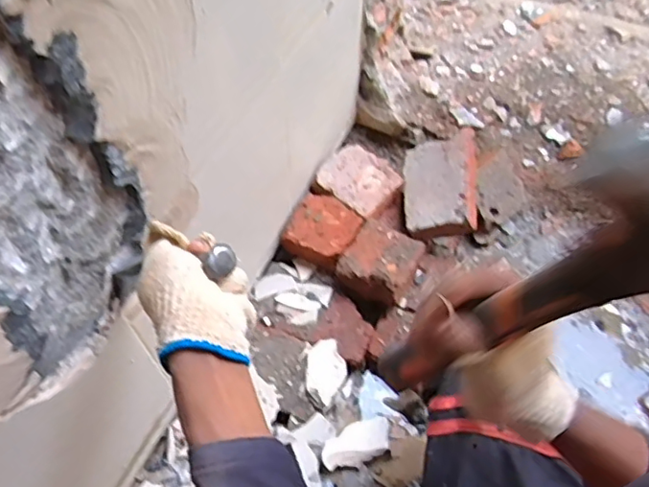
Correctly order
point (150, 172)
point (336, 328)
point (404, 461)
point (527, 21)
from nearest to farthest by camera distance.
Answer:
point (150, 172)
point (404, 461)
point (336, 328)
point (527, 21)

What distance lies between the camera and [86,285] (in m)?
0.520

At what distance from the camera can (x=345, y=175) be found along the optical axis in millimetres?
931

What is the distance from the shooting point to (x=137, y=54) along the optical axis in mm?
438

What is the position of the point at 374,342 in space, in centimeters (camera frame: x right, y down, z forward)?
(7.5, 14.9, 85.2)

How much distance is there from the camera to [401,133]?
1049mm

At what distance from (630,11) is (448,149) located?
0.735 metres

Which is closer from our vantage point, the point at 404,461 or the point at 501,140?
the point at 404,461

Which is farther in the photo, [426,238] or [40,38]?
[426,238]

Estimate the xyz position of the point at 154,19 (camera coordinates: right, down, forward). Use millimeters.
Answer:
(-129, -170, 438)

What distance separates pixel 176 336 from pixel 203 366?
0.090ft

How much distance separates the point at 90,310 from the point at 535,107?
0.917m

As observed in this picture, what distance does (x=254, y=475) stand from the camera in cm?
35.9

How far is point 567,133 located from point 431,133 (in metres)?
0.266

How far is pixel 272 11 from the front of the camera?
2.034 feet

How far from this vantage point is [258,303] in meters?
0.873

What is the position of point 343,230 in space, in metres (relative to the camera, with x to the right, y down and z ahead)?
(0.030, -0.020, 0.886)

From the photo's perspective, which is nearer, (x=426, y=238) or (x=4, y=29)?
(x=4, y=29)

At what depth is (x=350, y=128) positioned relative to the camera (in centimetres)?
104.7

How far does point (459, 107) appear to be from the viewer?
1.077 metres

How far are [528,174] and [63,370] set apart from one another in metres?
0.844

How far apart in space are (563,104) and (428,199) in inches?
16.63

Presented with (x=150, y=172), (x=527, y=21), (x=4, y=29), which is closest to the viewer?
(x=4, y=29)
